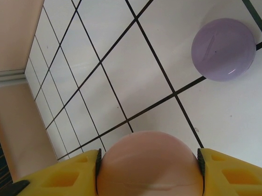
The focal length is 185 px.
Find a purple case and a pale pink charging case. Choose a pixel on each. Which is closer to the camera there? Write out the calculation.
Purple case: at (223, 49), depth ≈ 13.8 cm
Pale pink charging case: at (149, 165), depth ≈ 7.6 cm
Compare the depths: 7.6 < 13.8
Answer: pale pink charging case
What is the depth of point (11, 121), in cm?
58.5
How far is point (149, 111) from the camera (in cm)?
23.7
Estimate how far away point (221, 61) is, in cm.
14.2
